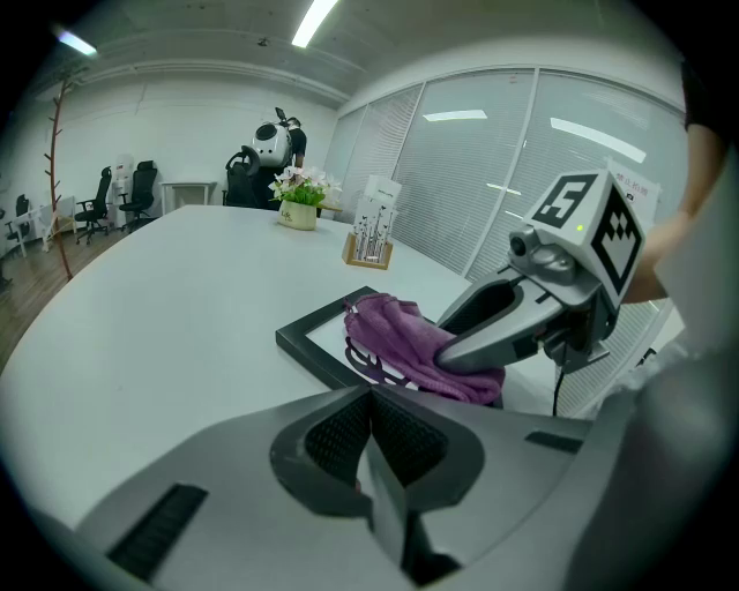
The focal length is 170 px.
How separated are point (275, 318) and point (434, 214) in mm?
1389

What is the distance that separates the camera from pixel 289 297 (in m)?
0.198

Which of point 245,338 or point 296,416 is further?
point 245,338

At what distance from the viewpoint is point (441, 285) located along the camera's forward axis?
0.436 meters

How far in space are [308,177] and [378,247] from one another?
0.963 feet

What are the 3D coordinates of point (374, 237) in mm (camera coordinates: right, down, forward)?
(12, -132, 371)

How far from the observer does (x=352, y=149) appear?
2.079 metres

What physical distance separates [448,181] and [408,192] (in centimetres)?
39.8

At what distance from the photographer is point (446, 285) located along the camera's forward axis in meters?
0.456

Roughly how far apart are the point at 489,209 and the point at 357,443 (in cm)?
129.2

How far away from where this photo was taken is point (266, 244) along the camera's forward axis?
323 mm

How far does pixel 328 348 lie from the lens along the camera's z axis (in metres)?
0.142

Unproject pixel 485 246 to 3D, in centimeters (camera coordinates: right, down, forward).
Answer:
(73.1, -31.9, 95.7)

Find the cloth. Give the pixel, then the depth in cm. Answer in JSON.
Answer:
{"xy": [404, 339], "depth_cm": 13.6}

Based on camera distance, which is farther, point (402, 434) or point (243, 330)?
point (243, 330)

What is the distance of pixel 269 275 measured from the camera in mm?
226

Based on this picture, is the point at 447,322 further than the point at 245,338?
Yes

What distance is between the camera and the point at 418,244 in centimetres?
136.4
